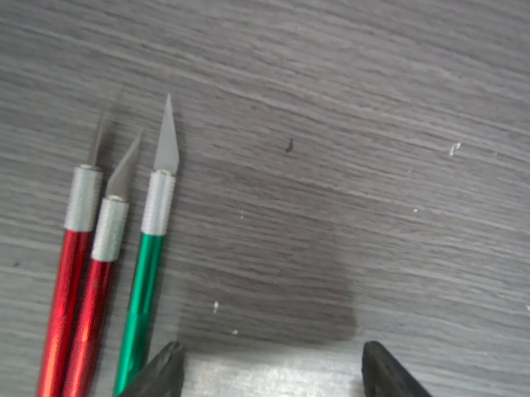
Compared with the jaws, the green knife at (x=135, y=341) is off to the left.
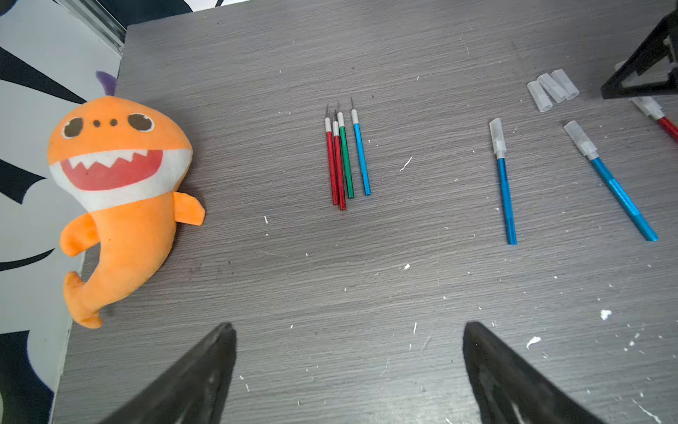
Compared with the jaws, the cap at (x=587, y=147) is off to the right.
